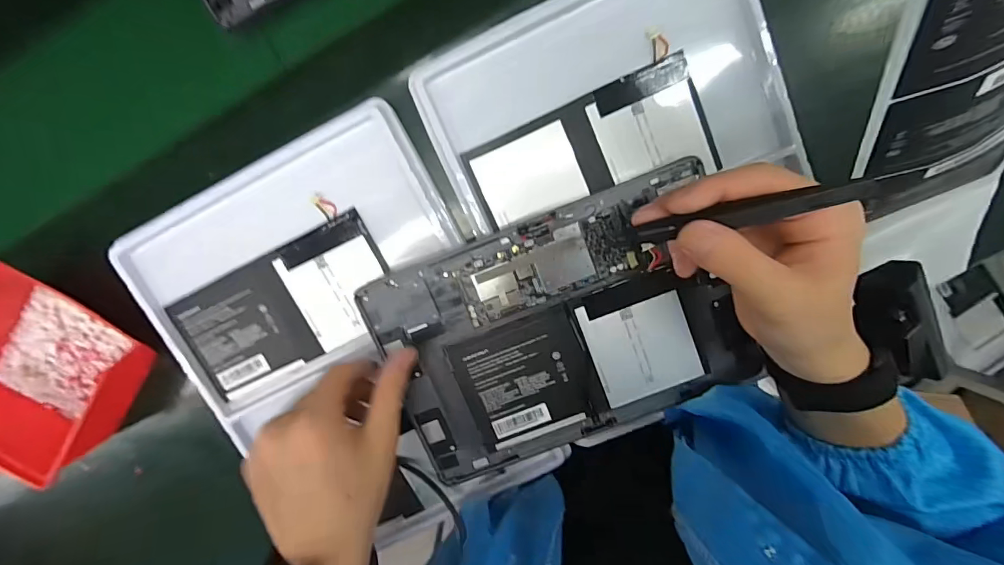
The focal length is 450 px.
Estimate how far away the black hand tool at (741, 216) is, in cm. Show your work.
Edges: (632, 233), (876, 189)
True span across the line of sight: about 11.8 cm
Span in pixels = sqrt((876 - 632)^2 + (233 - 189)^2) = 248 px
Distance from the camera = focal length * true span / span in pixels = 450 * 11.8 / 248 = 21.4 cm
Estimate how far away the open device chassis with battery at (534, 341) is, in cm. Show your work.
Edges: (356, 308), (706, 173)
True span across the line of sight: about 27.1 cm
Span in pixels = sqrt((706 - 356)^2 + (308 - 173)^2) = 375 px
Distance from the camera = focal length * true span / span in pixels = 450 * 27.1 / 375 = 32.5 cm
